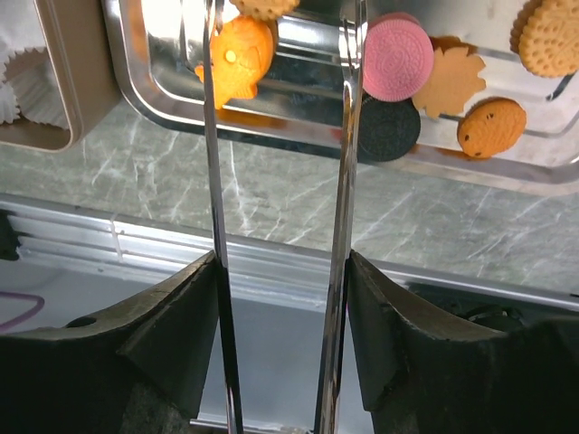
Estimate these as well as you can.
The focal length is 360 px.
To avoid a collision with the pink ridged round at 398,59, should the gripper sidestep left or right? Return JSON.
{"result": "left"}
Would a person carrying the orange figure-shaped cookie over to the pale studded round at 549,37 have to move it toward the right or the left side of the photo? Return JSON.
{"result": "right"}
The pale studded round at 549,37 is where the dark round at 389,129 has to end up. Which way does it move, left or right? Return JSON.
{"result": "right"}
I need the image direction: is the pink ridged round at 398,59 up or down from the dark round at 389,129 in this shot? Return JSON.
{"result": "up"}
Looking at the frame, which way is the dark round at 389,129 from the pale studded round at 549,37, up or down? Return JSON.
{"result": "down"}
